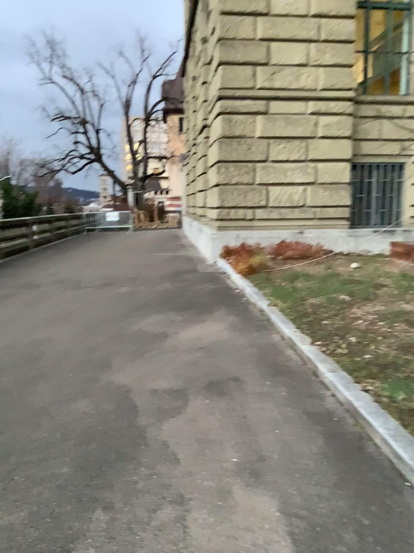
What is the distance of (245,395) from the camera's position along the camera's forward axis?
3.32m

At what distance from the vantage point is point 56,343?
4508mm

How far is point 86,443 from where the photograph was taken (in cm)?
271

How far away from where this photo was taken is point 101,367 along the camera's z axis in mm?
3893

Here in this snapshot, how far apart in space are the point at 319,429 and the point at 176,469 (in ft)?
3.11

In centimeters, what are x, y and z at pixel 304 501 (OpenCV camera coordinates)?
(47, 110, 219)

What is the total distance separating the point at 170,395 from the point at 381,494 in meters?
1.58

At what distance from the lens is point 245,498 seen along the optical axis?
7.27ft

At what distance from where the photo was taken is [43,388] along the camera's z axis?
11.4 feet

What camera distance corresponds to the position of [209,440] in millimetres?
2721

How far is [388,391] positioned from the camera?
3098 millimetres

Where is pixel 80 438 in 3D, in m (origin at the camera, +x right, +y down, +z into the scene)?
(-0.76, 1.01, 2.76)

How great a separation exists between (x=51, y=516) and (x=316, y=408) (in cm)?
179

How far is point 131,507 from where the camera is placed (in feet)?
7.11

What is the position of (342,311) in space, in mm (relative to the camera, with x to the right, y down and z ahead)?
(1476, 438, 4926)

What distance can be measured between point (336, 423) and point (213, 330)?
6.77 feet
